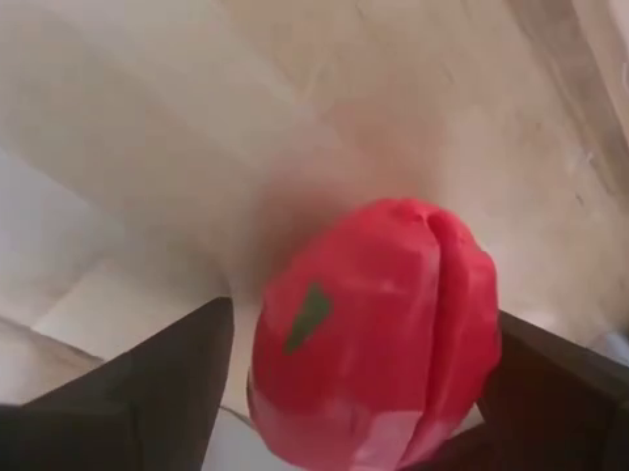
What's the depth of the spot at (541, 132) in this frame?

9.3 centimetres.

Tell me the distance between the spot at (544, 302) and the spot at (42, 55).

14.3 centimetres.

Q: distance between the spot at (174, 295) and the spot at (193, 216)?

2.6 centimetres.

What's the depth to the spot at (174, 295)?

10.9 centimetres.

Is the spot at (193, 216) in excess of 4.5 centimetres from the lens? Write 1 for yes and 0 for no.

1

